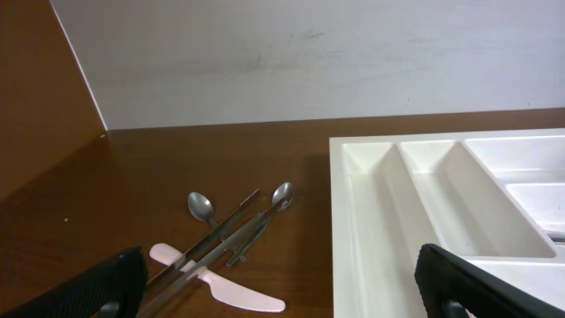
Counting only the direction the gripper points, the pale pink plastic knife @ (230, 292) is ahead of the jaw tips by 12 centimeters.
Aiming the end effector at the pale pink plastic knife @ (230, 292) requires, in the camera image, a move down.
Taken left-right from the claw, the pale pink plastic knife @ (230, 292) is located 5 centimeters left.
